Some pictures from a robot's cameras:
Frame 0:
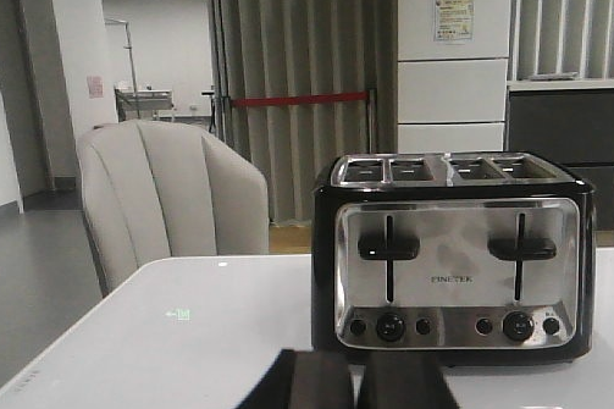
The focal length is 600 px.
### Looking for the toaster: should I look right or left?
Right

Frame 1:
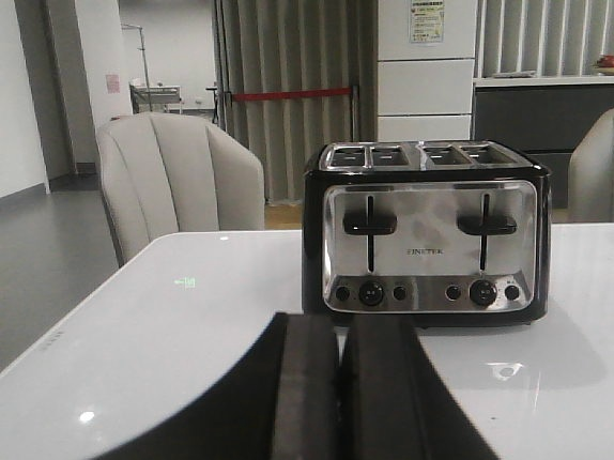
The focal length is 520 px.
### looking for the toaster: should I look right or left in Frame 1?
Right

